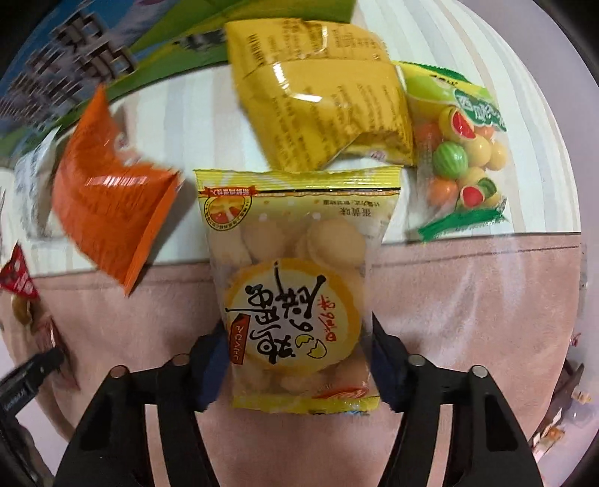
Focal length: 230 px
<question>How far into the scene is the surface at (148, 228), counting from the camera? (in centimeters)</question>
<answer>Estimated at 9.0 cm.</answer>
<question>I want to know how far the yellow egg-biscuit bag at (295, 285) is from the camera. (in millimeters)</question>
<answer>Maybe 84 mm.</answer>
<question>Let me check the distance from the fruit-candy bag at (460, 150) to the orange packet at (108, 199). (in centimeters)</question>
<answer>About 16.0 cm, straight-line.</answer>
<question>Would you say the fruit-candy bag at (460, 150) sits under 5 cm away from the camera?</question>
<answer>No.</answer>
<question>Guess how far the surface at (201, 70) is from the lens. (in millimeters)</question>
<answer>Estimated at 84 mm.</answer>
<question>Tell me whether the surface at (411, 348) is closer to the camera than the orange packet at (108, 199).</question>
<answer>No.</answer>
